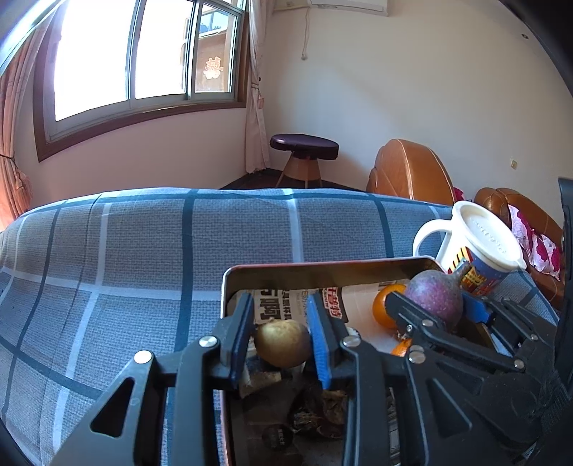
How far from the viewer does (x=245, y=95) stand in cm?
172.8

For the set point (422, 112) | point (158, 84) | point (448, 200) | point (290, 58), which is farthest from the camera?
point (290, 58)

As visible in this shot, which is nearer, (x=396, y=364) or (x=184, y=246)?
(x=396, y=364)

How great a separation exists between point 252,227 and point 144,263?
11.4 centimetres

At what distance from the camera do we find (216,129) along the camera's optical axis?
1.595 metres

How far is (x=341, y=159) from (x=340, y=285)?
2.227m

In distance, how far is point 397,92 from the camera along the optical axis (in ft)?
4.909

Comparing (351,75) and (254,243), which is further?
(351,75)

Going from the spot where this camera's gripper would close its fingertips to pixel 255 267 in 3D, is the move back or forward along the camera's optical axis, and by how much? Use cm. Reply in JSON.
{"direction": "forward", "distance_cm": 2.4}

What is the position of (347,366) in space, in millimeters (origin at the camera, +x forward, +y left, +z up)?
(69, -25, -44)

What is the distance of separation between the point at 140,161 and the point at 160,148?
17.8 cm

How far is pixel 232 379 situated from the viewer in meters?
0.064

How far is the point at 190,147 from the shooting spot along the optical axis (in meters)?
1.411

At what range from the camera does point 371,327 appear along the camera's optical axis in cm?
16.9

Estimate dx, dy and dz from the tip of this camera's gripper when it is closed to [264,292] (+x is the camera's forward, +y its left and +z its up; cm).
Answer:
(4.6, 1.2, -0.4)

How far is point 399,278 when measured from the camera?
0.657 ft

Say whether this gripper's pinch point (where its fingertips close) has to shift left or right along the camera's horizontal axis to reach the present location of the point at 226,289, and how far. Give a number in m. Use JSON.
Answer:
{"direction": "left", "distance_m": 0.036}

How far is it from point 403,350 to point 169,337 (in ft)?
0.573

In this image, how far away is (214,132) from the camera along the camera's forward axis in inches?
62.46

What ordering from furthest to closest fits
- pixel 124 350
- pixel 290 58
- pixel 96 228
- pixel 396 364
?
pixel 290 58 → pixel 96 228 → pixel 124 350 → pixel 396 364

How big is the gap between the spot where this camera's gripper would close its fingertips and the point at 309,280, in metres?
0.053

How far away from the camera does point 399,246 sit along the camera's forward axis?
223 mm

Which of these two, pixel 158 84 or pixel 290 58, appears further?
pixel 290 58

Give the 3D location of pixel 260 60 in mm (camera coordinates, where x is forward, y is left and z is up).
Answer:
(1547, 185, 1773)

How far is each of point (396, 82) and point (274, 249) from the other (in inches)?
89.70

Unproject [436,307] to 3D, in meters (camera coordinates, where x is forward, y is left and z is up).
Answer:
(0.106, -0.096, -0.038)

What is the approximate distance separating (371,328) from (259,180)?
2.192m
